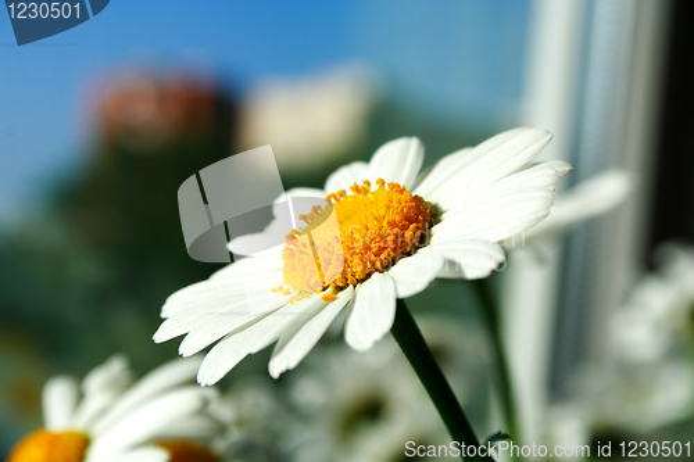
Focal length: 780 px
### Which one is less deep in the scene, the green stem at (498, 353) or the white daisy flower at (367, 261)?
white daisy flower

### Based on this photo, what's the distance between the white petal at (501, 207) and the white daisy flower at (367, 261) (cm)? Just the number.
1.6

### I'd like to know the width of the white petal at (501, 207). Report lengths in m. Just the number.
0.005

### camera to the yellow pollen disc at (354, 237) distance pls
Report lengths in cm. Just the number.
8.8

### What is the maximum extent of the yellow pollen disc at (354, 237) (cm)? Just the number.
2.0

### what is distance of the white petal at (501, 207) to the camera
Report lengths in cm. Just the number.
7.8

